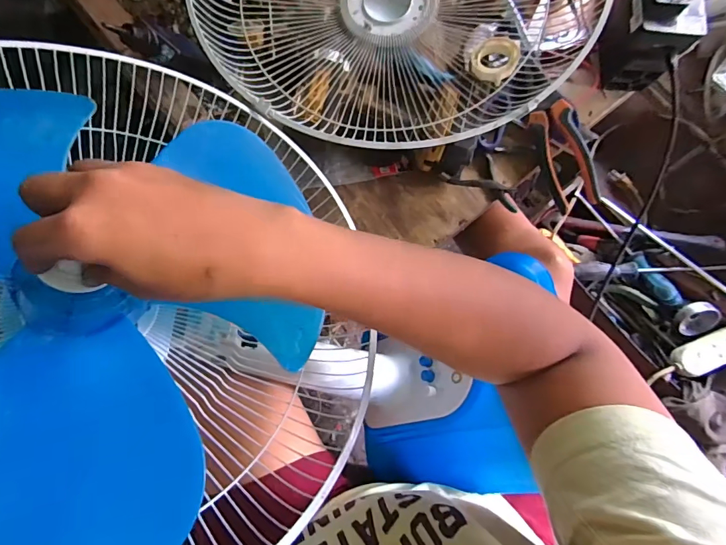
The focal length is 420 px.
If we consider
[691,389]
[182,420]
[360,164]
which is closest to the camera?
[182,420]

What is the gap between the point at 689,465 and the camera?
23.0 cm

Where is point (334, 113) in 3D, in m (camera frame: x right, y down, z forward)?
(-0.033, -0.177, 0.467)

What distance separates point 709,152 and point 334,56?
25.69 inches

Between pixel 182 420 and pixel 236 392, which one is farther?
pixel 236 392

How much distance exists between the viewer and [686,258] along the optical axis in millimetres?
752

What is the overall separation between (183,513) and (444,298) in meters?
0.192

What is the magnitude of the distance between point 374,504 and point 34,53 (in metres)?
0.468

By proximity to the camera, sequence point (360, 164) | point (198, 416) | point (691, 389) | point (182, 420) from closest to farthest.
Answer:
1. point (182, 420)
2. point (198, 416)
3. point (360, 164)
4. point (691, 389)

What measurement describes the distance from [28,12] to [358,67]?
0.632 m

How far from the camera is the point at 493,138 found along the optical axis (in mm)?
550

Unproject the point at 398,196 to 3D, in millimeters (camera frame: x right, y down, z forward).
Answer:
(42, -95, 533)

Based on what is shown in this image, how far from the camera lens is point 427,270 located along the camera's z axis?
0.251m

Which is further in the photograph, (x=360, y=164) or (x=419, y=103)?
(x=360, y=164)

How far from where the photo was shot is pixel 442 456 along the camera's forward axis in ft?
1.695

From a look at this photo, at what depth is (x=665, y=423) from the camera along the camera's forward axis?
0.807ft

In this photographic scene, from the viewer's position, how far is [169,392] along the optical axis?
0.254 m

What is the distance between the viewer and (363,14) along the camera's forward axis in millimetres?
507

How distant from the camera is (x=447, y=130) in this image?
464 millimetres

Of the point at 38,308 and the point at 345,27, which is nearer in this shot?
the point at 38,308

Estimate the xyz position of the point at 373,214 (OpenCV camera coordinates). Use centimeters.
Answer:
(1.1, -7.2, 52.6)

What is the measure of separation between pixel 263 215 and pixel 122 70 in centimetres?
27.5

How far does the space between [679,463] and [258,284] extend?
22.9 centimetres
